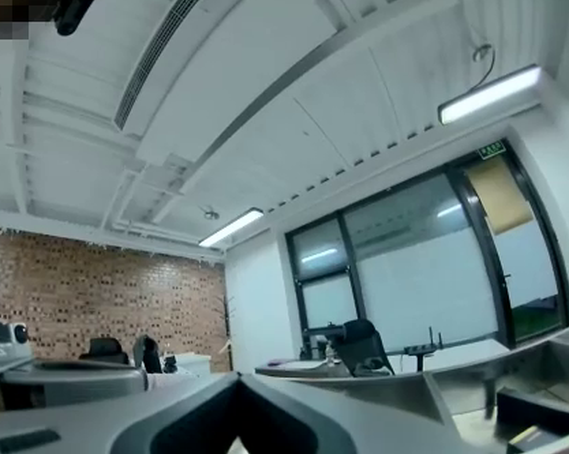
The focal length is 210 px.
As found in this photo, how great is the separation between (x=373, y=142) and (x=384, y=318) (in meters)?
2.241

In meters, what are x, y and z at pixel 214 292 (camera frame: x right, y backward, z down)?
(-1.371, -3.800, 1.292)

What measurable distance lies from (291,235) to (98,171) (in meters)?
3.028

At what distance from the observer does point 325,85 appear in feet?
5.904

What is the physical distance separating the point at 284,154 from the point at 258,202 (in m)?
0.988

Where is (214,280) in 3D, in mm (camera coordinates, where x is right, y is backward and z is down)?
(-1403, -3928, 1066)

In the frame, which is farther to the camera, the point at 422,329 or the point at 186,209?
the point at 186,209

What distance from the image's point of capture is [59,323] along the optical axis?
1.489 meters

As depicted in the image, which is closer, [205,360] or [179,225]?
[205,360]

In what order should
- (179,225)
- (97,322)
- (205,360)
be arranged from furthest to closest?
(179,225), (205,360), (97,322)

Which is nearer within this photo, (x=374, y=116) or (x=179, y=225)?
(x=374, y=116)

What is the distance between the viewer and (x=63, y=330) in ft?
4.908

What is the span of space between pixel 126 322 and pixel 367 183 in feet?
13.450

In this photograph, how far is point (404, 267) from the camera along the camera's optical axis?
261.1 centimetres

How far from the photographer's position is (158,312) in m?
2.727

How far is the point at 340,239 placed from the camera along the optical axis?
3234mm

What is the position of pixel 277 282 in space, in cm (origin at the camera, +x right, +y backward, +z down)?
(-9.3, -320.7, 88.2)

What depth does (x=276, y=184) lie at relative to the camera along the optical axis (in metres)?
2.962

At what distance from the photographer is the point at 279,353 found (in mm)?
2795

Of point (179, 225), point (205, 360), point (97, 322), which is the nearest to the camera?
point (97, 322)

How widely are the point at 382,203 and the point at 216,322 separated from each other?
11.539 feet

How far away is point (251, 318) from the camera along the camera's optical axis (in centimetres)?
327.8

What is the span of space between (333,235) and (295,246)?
700 mm
